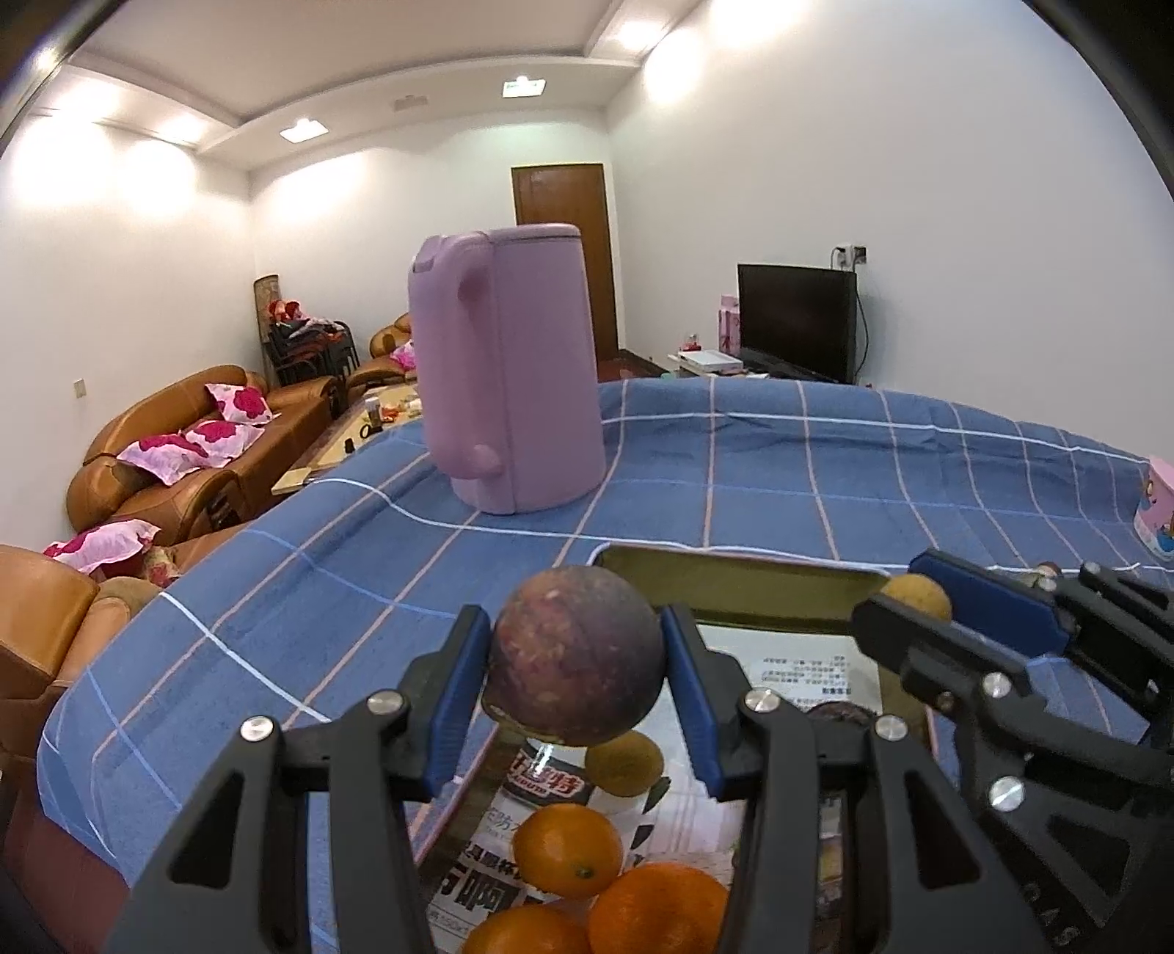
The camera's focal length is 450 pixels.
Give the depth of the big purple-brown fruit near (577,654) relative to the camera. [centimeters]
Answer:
approx. 9.5 cm
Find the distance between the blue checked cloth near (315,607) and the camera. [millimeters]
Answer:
approx. 242 mm
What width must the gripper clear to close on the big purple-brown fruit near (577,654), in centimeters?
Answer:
approx. 4.2 cm
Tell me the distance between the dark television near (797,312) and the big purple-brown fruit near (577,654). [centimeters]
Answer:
approx. 190.3 cm
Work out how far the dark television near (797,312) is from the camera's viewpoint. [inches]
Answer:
approx. 61.4 in
